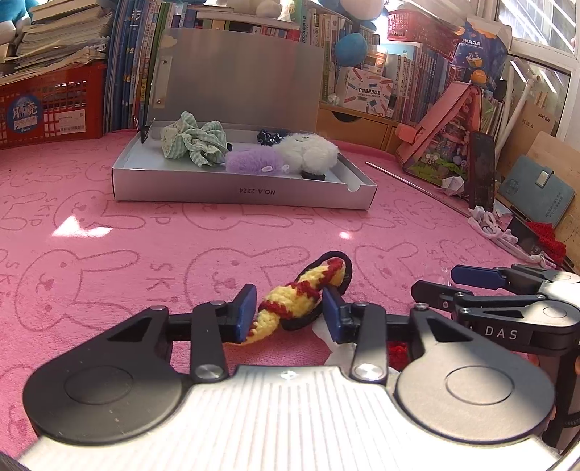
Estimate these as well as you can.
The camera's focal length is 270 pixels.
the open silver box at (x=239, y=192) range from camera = 27 cm
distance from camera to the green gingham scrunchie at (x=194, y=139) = 34 cm
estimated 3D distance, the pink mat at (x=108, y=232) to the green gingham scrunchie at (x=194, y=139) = 19 cm
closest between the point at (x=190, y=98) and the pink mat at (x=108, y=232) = the pink mat at (x=108, y=232)
